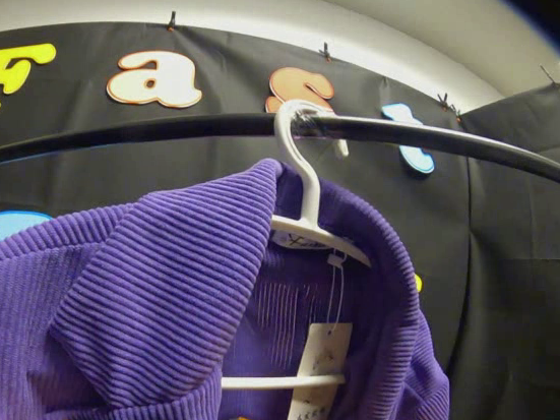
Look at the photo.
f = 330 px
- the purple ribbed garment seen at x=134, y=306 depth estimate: 9.8cm
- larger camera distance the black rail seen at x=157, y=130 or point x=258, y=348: the black rail seen at x=157, y=130
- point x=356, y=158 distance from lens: 80.4cm
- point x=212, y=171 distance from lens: 67.4cm
